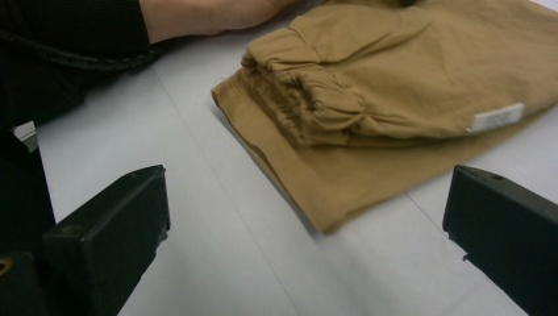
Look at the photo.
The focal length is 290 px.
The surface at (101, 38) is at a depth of 20.1 centimeters.
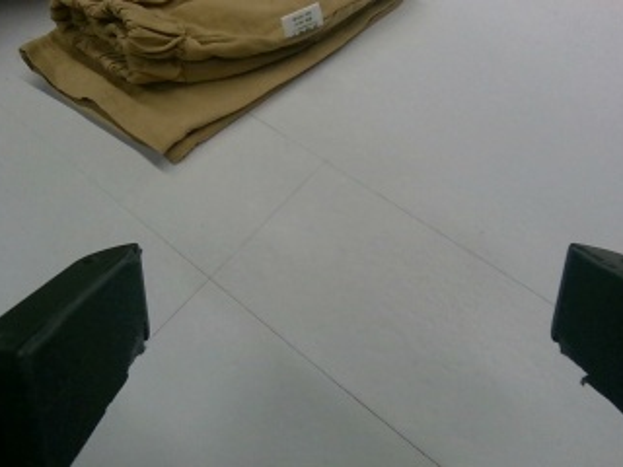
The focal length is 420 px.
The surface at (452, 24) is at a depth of 30.1 centimeters.
